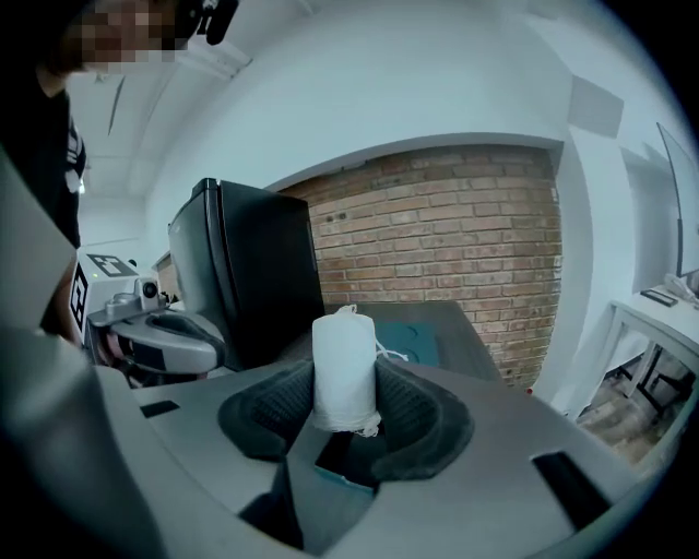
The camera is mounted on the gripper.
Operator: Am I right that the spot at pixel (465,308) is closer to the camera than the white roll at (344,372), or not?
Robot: No
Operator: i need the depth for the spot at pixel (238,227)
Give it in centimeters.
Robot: The camera is 33.9 cm from the spot at pixel (238,227).
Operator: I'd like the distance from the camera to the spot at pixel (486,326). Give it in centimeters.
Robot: 62.4 cm, roughly.
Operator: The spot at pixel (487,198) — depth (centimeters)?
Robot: Its depth is about 53.3 cm.
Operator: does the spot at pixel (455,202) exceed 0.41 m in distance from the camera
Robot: Yes
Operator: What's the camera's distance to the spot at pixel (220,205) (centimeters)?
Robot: The depth is 29.5 cm.
